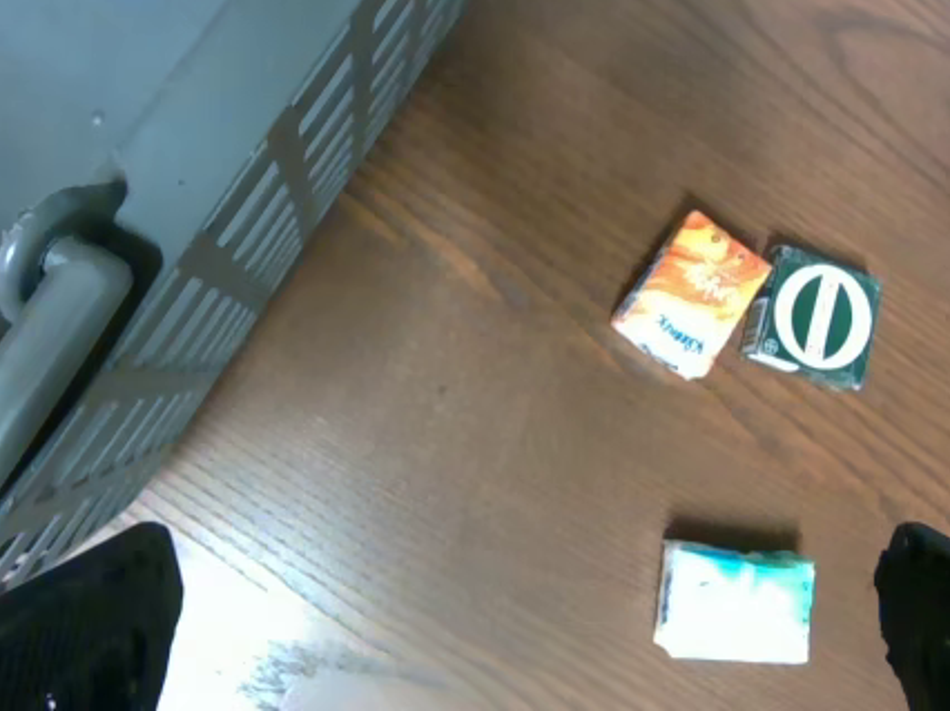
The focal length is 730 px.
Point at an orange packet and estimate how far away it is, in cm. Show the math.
Position in the image: (692, 295)
Opposite edges: (652, 355), (734, 241)
Size in pixels = √((734 − 652)² + (355 − 241)²) = 140 px
Actual size ≈ 7.5 cm
Depth = focal length × actual size / size in pixels = 730 × 7.5 / 140 = 39.1 cm
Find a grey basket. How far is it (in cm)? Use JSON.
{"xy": [228, 123], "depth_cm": 17.5}
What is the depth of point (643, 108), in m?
0.414
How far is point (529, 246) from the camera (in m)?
0.392
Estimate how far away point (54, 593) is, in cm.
7.6
